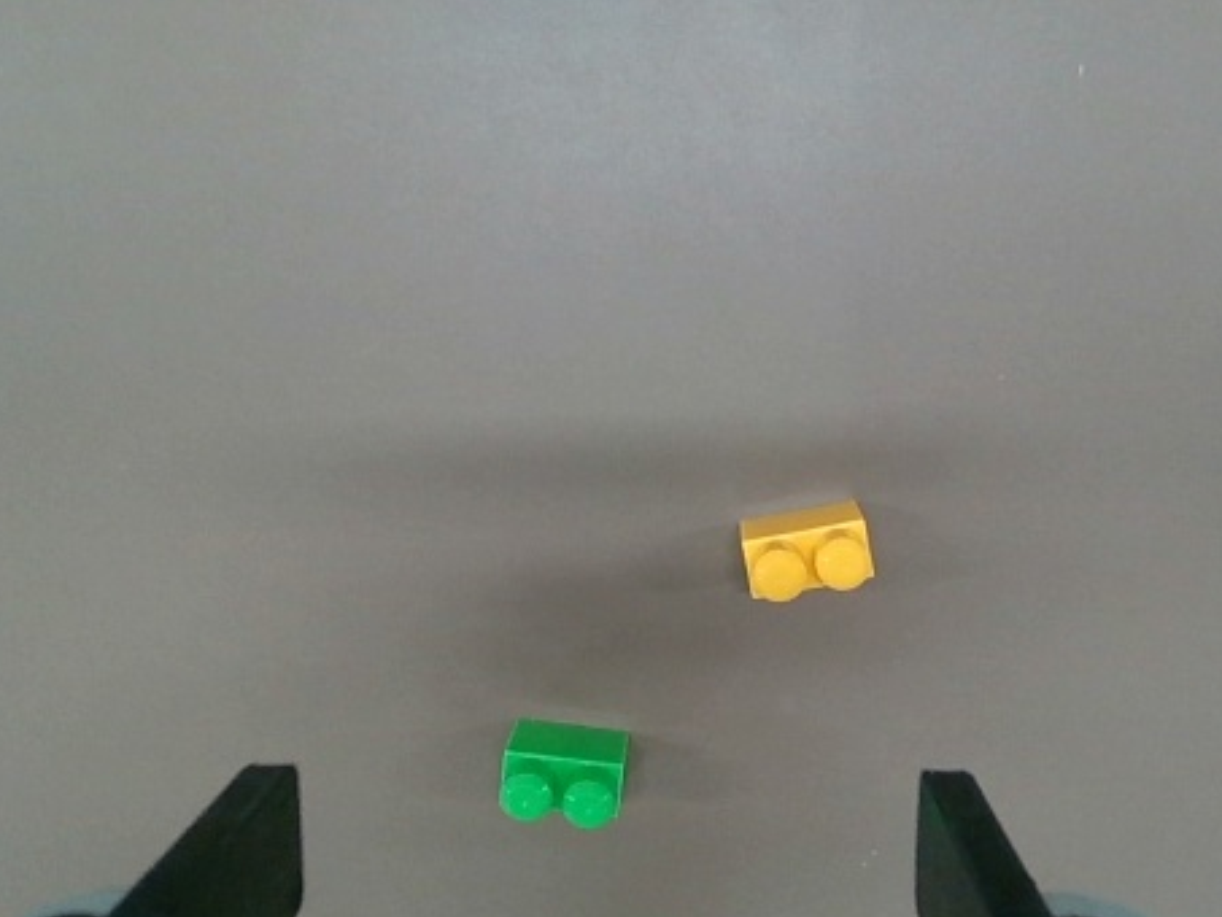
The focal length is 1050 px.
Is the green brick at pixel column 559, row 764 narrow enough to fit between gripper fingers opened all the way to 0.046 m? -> no
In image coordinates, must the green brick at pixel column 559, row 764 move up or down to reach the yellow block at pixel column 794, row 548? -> up
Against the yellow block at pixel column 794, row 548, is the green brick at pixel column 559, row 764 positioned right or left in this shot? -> left
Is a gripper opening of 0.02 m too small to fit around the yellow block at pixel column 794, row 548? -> yes
